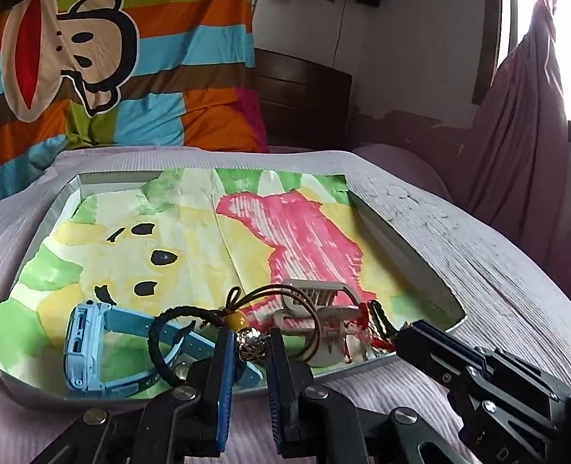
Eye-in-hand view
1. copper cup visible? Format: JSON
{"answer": false}
2. Give the pixel coordinates of the light blue watch. Format: JSON
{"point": [86, 345]}
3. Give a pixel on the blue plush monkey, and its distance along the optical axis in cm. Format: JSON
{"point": null, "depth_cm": null}
4. Judging from the image, how far is pixel <66, 212> from pixel <210, 238>? (in cm) Format: JSON
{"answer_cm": 14.8}
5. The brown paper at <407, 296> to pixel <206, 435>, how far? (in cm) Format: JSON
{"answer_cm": null}
6. Point to the painted paper, then give the depth in cm. Format: JSON
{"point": [300, 236], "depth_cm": 31.6}
7. Which one is more in the foreground, pixel <348, 310> or the cartoon monkey? Format: JSON
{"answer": "pixel <348, 310>"}
8. Where along the depth axis is the small silvery bead charm, counting from the camera? (in cm) Format: JSON
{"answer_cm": 12.1}
